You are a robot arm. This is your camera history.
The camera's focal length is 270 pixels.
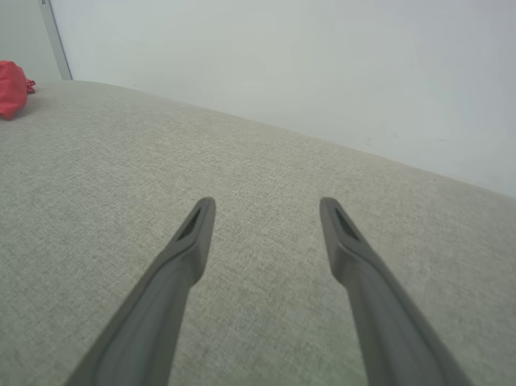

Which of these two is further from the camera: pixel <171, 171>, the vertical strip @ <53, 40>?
The vertical strip @ <53, 40>

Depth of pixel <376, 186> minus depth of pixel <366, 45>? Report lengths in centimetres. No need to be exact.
-19 cm

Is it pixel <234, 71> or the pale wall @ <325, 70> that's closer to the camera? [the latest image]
The pale wall @ <325, 70>

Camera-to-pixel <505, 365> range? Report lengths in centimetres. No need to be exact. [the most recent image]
11 cm

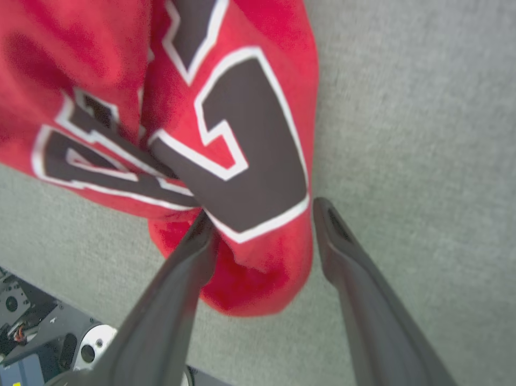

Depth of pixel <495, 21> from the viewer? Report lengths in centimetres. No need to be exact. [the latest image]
10 cm

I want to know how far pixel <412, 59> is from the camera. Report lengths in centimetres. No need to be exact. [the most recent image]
11 cm

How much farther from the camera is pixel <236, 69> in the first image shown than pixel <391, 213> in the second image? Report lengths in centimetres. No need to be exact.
44 cm

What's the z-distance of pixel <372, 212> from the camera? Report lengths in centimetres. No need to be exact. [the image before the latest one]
19 cm

